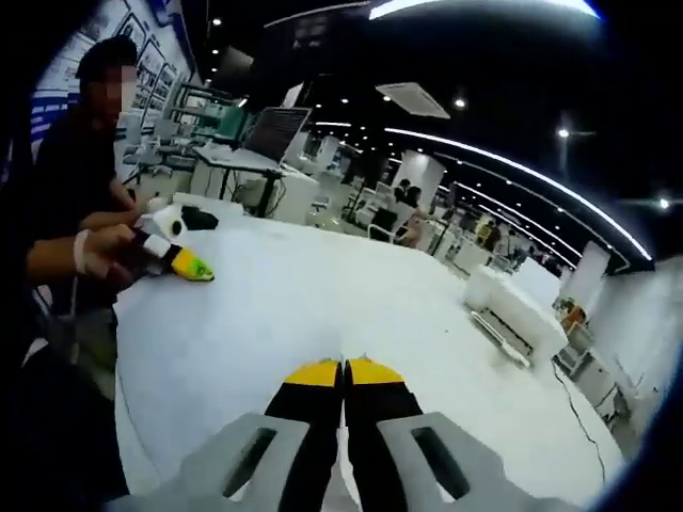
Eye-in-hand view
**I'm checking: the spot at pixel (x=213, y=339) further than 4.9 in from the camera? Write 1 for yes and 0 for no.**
1

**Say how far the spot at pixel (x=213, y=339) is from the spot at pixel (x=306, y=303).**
7.0 in

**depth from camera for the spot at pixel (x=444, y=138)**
152.8 in

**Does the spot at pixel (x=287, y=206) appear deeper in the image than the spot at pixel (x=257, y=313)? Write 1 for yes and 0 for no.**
1

